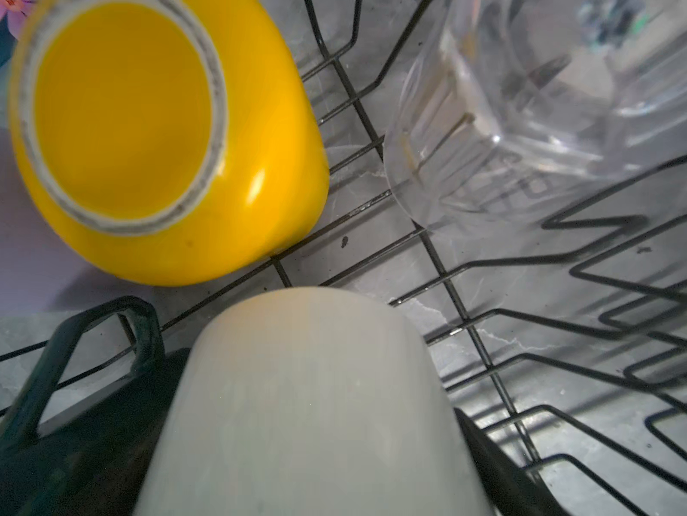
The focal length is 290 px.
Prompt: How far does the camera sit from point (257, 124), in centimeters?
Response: 6.3

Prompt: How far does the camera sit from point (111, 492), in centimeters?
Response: 5.6

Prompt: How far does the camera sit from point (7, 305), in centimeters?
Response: 10.1

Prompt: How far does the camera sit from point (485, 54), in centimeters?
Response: 6.9

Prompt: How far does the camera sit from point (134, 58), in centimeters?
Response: 6.0

